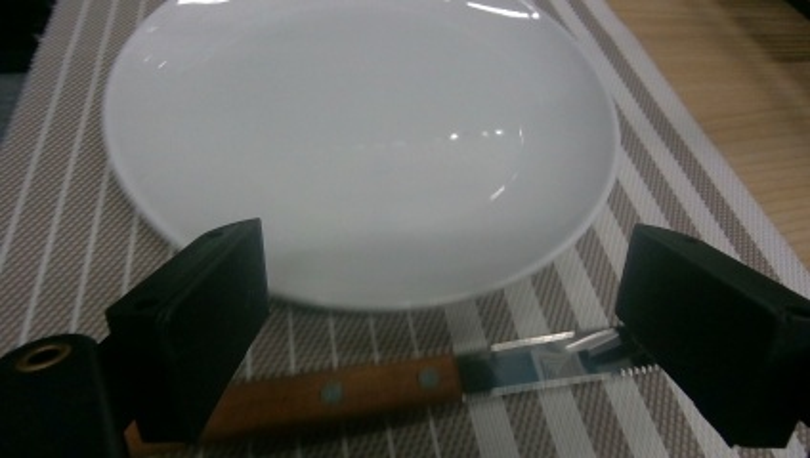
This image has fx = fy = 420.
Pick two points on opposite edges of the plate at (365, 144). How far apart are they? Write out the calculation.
Physical size ≈ 18.2 cm
Edge pixels: (107, 154), (616, 154)
Size in the image = 616 - 107 = 509 px
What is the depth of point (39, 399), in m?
0.051
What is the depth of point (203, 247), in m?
0.080
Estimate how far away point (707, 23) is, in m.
0.259
